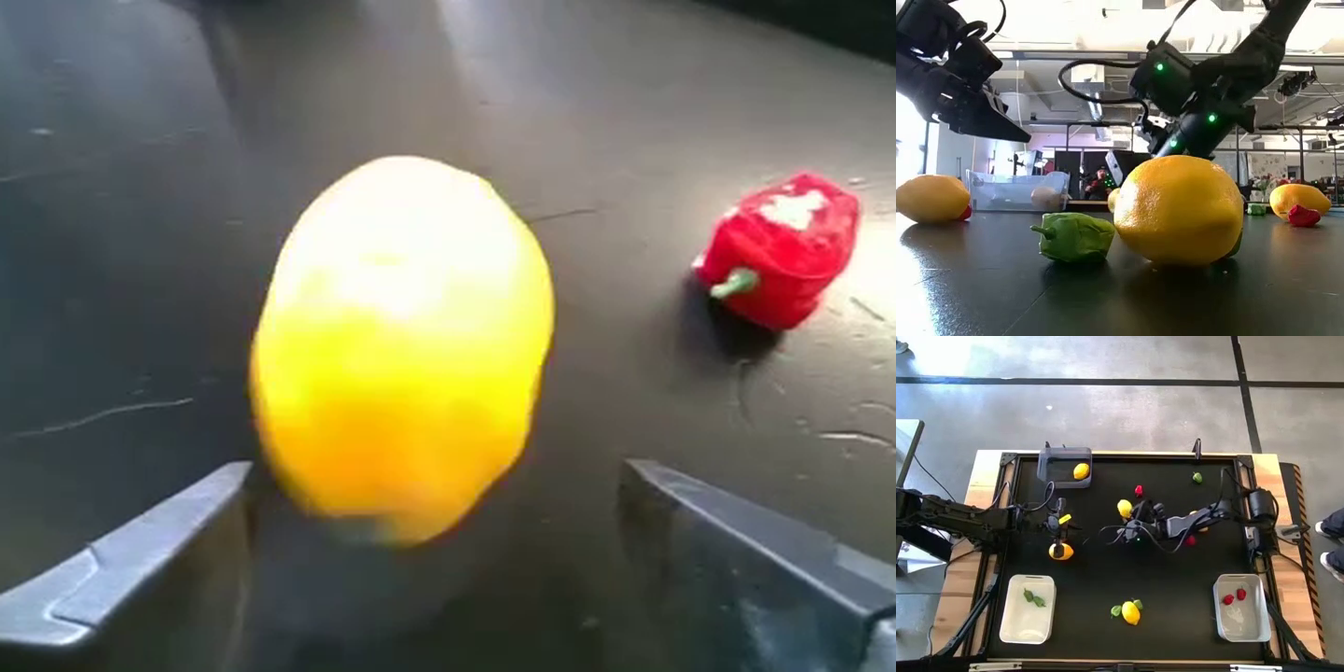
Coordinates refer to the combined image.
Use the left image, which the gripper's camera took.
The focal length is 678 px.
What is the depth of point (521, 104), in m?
0.202
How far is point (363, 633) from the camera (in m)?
0.117
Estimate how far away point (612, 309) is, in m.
0.158
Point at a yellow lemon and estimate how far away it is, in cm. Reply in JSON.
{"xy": [403, 331], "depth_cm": 9.1}
